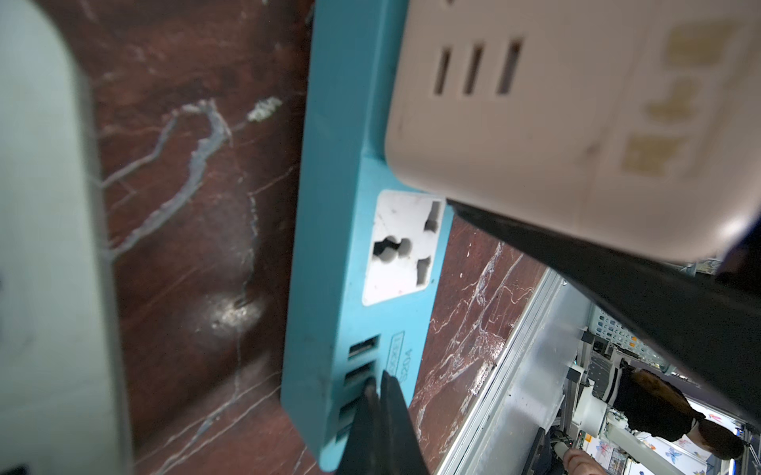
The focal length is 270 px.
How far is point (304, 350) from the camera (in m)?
0.090
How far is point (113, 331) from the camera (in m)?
0.069
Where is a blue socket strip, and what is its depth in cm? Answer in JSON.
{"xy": [341, 213], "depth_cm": 7.4}
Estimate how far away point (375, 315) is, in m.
0.087
